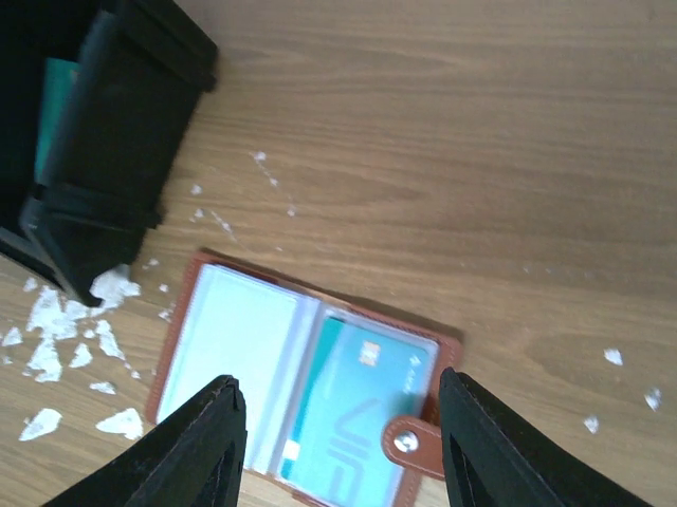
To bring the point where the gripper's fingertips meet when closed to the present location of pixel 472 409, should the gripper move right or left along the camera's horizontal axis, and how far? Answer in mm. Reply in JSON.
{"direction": "right", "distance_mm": 24}

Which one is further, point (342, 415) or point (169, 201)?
point (169, 201)

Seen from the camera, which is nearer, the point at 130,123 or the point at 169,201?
the point at 130,123

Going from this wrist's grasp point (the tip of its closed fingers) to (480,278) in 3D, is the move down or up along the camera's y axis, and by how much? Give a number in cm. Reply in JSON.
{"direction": "up", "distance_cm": 2.2}

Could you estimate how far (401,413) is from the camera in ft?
0.638

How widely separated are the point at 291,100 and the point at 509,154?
124mm

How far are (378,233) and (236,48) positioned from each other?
0.149 meters

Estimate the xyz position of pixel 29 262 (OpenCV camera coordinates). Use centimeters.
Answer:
(-17.6, 0.4, 23.2)

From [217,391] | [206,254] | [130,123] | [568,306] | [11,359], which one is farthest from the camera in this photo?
[11,359]

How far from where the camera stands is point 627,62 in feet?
0.627

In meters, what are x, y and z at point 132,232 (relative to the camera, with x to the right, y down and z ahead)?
(-0.122, -0.013, 0.243)

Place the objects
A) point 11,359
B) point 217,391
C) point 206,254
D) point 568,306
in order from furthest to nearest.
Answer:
1. point 11,359
2. point 206,254
3. point 568,306
4. point 217,391

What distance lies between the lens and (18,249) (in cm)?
22.9

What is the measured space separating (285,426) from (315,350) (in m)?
0.042

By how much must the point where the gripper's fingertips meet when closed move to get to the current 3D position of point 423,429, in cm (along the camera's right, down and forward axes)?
(3.6, 4.3, 8.5)

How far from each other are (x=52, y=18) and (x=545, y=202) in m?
0.310

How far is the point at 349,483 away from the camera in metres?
0.200

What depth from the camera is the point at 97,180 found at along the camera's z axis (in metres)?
0.206

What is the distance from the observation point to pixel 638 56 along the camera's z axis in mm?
190

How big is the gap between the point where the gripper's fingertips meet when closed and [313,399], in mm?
121

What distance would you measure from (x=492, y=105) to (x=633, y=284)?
0.106 meters

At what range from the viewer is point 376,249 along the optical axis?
216mm

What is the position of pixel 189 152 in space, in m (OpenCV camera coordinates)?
(-0.093, -0.064, 0.256)

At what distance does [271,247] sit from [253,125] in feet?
0.246

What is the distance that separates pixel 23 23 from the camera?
24.8 cm

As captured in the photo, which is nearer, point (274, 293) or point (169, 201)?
point (274, 293)

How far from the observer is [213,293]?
0.759ft
